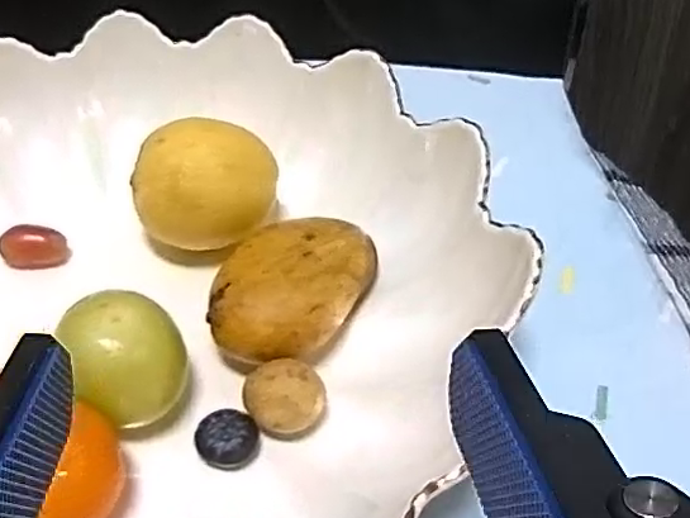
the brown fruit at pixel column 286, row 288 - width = 5 centimetres
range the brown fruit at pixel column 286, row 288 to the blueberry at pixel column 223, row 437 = 6 centimetres
